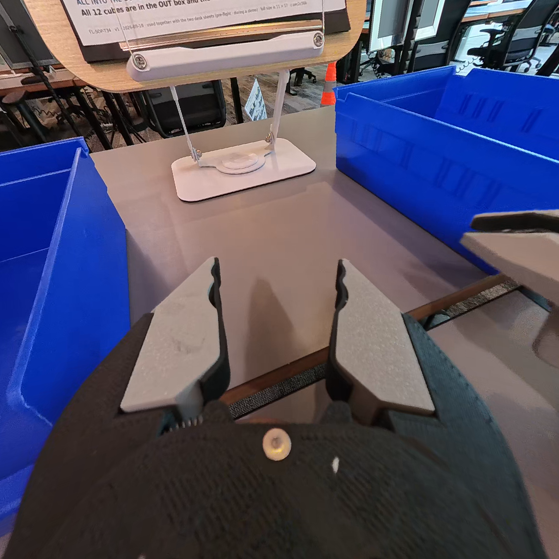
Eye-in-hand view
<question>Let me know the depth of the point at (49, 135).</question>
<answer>281.5 centimetres or so.</answer>
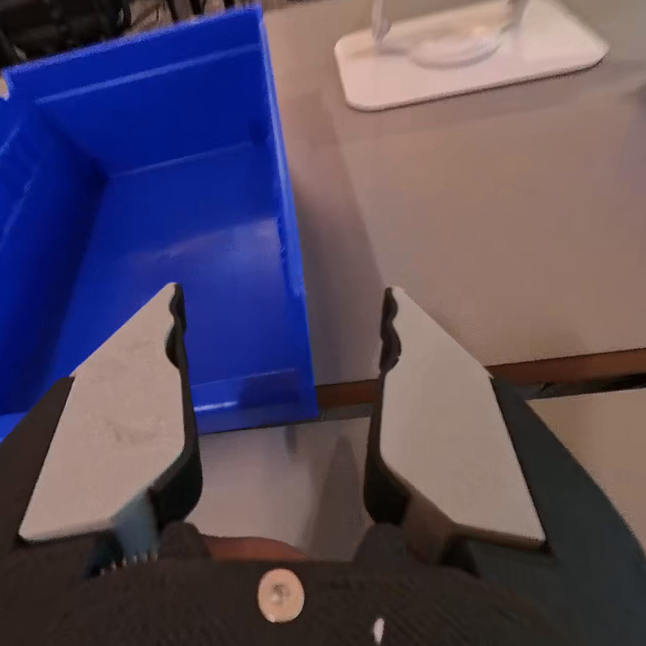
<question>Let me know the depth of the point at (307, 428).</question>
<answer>20.8 centimetres or so.</answer>
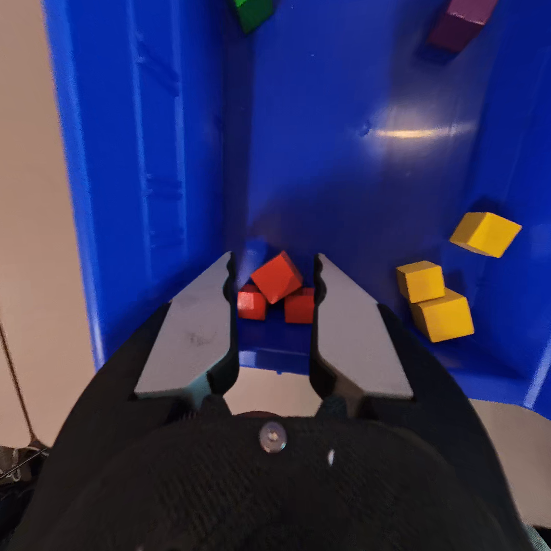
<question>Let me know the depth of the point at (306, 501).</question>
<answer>4.1 centimetres or so.</answer>
